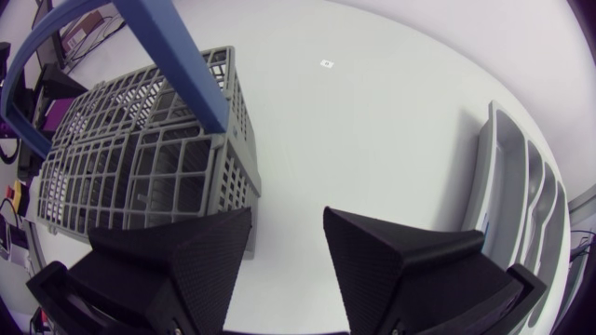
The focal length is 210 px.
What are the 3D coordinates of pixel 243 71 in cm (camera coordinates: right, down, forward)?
(-7.1, -13.2, 30.3)

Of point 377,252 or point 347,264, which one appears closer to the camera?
point 377,252

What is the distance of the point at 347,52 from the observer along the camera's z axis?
0.315 metres

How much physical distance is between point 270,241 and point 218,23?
0.458 meters

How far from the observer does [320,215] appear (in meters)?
0.201

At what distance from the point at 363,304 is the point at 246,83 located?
0.293m

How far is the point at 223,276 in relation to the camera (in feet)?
0.253

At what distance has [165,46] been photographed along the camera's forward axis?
0.064 m

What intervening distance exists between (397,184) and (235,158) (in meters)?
0.173

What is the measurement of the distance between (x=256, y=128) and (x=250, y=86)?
77 mm

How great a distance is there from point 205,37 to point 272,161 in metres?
0.330

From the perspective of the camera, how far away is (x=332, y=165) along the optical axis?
22.5 centimetres

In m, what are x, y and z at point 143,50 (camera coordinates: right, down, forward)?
(-0.363, -0.265, 0.387)

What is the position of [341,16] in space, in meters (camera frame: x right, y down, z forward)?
(0.114, -0.310, 0.382)

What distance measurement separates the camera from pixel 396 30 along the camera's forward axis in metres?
0.358

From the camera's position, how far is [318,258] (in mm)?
182

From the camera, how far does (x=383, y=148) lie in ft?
0.757

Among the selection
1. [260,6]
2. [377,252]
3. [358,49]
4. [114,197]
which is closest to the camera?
[377,252]

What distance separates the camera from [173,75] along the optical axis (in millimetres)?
79

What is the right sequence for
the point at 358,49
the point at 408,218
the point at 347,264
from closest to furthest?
the point at 347,264 → the point at 408,218 → the point at 358,49

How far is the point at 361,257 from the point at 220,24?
19.63 inches

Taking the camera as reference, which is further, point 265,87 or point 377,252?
point 265,87
